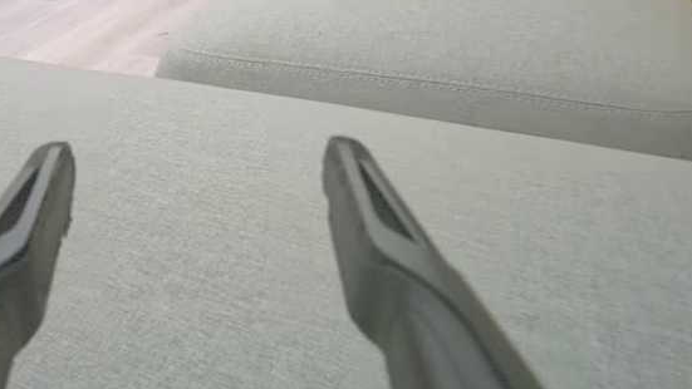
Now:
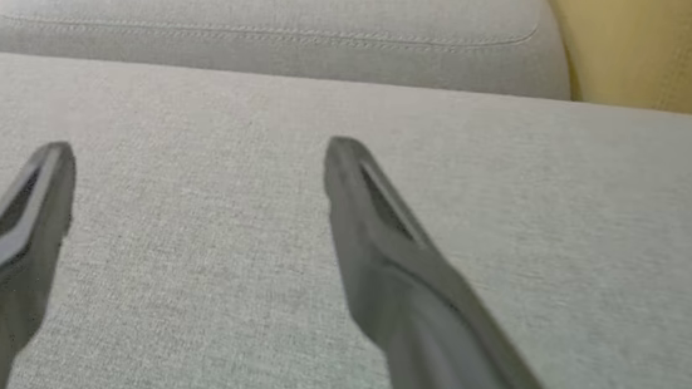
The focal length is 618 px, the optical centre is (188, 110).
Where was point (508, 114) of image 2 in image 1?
out of view
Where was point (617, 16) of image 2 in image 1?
out of view
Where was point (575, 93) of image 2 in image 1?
out of view
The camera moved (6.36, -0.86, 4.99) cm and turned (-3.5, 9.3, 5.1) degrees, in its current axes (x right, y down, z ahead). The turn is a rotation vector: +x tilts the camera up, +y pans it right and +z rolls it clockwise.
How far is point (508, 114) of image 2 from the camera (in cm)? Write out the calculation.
Same point in image 1: out of view, so can't triangulate
Depth by eye ≈ 33.7 cm
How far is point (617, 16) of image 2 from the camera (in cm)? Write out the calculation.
Same point in image 1: out of view, so can't triangulate
Depth by eye ≈ 48.0 cm
